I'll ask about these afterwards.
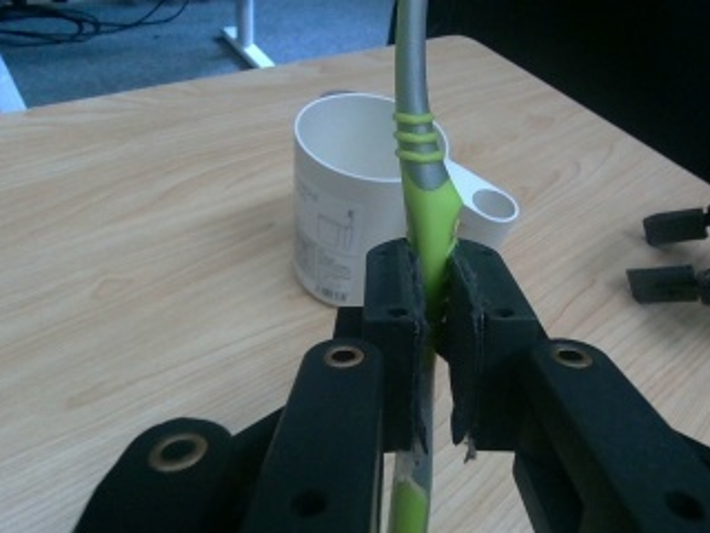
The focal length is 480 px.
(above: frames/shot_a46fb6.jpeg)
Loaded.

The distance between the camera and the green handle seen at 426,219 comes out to 9.9 centimeters.
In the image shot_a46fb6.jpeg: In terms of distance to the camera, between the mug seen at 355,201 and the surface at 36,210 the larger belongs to the surface at 36,210.
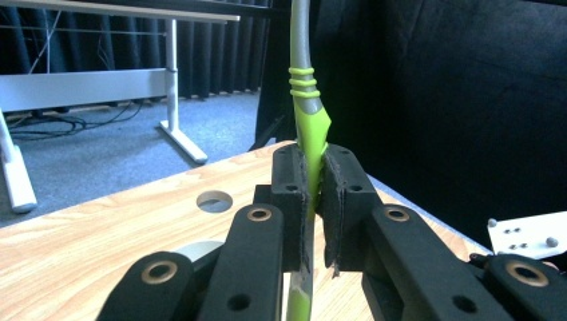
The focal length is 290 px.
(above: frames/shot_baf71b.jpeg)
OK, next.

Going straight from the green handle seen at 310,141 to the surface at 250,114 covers 211.7 centimeters.
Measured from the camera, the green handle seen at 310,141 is 10.0 centimeters away.
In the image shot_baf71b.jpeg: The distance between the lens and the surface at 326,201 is 9.3 centimeters.
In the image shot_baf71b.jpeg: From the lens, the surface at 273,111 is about 144.3 centimeters away.
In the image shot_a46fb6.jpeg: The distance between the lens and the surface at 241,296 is 28.0 centimeters.
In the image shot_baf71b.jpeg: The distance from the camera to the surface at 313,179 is 10.4 centimeters.
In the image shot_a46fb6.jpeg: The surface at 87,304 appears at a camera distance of 26.3 centimeters.
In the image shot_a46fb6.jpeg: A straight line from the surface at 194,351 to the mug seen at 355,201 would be 11.6 centimeters long.
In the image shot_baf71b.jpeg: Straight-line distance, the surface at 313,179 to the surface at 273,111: 136.4 centimeters.
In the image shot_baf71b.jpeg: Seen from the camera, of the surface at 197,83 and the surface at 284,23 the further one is the surface at 197,83.
